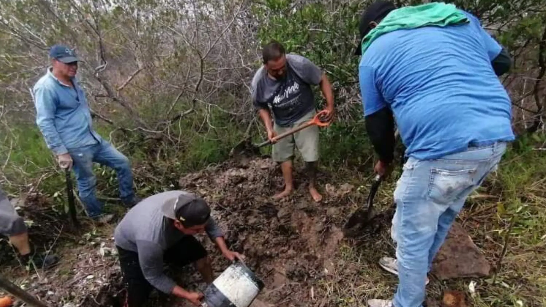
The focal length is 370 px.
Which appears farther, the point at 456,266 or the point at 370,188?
the point at 370,188

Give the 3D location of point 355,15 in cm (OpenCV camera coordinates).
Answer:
(73, -121, 325)

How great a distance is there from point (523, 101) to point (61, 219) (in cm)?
463

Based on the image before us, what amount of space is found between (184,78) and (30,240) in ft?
8.54

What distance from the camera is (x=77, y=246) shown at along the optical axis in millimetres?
3365

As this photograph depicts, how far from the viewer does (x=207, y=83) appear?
16.6 ft

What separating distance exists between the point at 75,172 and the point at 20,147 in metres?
1.86

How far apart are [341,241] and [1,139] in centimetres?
459

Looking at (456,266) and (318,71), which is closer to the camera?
(456,266)

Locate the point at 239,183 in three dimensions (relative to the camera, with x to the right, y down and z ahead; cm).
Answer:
(-34, 31, 383)

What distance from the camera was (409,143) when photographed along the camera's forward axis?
1.85 m

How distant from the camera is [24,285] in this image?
2.93 meters

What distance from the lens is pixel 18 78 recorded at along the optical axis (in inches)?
191

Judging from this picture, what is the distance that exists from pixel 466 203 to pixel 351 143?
1193 millimetres

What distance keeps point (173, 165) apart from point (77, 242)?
1.28 m

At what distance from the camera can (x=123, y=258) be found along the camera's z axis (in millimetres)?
2583

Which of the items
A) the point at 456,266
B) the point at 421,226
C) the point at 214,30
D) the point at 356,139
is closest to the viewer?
the point at 421,226

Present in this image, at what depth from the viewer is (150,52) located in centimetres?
498

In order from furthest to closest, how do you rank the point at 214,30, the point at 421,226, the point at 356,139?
1. the point at 214,30
2. the point at 356,139
3. the point at 421,226

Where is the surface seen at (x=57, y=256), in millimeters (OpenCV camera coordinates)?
(-1837, 877, 3207)

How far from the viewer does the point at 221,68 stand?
488cm

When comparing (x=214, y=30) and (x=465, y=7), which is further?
(x=214, y=30)

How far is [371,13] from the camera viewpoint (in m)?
2.08
